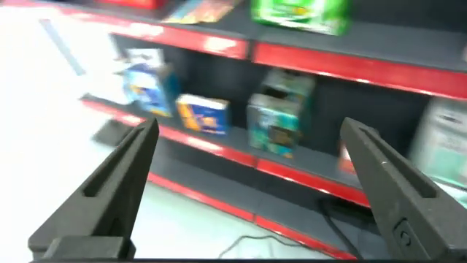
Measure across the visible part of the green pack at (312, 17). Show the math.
Actual size ≈ 19.3 cm
Edge pixels: (252, 17), (347, 17)
Size in pixels = 347 - 252 = 95 px
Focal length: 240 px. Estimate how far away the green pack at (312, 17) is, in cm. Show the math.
Depth = focal length · actual size / size in pixels = 240 · 19.3 / 95 = 48.8 cm
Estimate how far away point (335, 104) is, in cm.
83.2
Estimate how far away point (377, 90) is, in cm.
74.0
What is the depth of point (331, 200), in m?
1.026
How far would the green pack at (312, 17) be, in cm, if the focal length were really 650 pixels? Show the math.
Depth = focal length · actual size / size in pixels = 650 · 19.3 / 95 = 132.1 cm
